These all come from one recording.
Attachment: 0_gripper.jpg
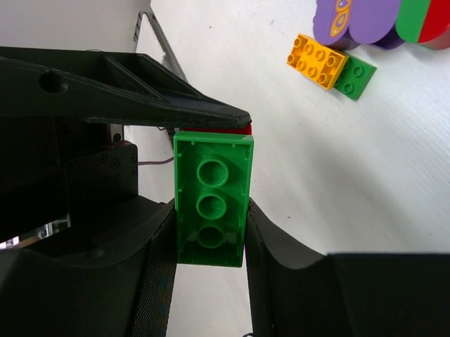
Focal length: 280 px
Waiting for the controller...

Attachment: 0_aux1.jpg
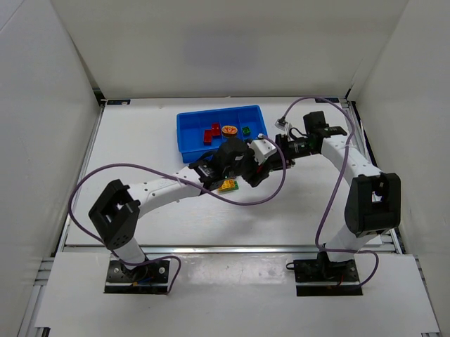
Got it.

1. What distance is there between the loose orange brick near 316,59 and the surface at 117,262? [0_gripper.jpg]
Straight line: 0.256 m.
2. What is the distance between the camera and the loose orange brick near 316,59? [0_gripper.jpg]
Close to 0.257 m.
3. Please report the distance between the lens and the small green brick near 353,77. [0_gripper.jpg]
Close to 0.250 m.
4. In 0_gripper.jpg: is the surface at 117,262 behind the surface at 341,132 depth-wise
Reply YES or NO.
NO
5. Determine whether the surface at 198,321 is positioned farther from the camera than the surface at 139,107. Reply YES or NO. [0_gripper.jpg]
YES
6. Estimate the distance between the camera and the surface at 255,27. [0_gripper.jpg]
0.370 m from the camera.
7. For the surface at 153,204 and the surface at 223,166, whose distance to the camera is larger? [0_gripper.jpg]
Farther: the surface at 153,204
